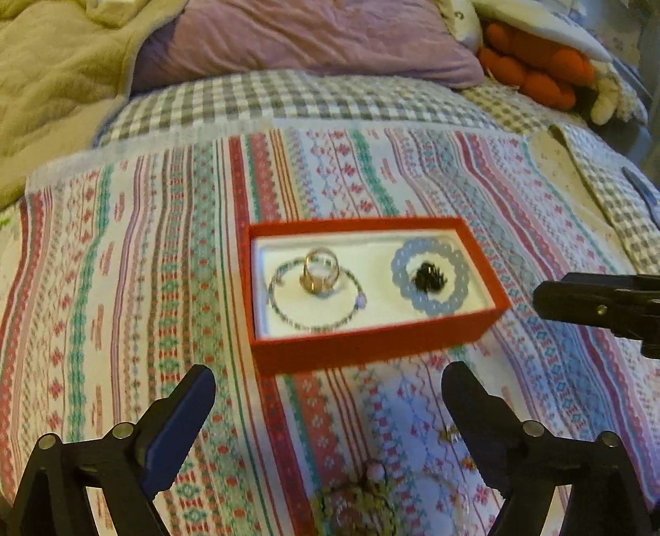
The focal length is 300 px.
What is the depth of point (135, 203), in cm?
27.6
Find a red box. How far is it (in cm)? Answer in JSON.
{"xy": [326, 350], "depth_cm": 17.6}
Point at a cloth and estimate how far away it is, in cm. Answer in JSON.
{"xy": [149, 222], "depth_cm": 26.6}
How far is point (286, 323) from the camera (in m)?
0.184
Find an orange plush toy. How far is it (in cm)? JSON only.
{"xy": [546, 77], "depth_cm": 48.8}
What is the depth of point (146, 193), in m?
0.282
